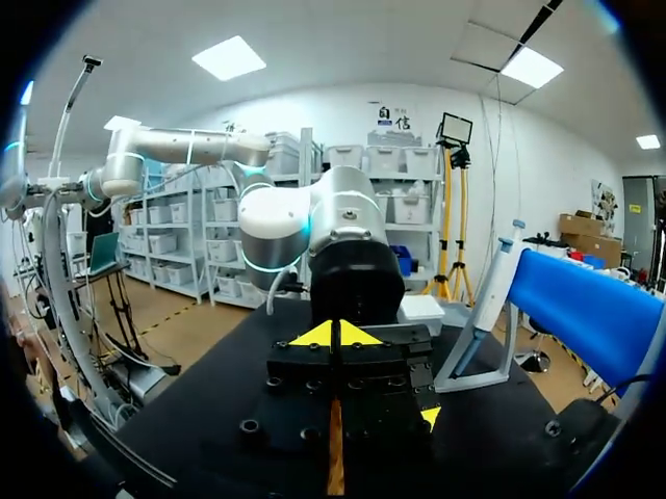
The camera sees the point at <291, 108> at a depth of 2263 mm.
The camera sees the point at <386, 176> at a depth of 1707 mm.
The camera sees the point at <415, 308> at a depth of 519 mm.
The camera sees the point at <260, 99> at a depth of 2299 mm.
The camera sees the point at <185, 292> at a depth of 2250 mm.
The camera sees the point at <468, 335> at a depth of 273 mm.
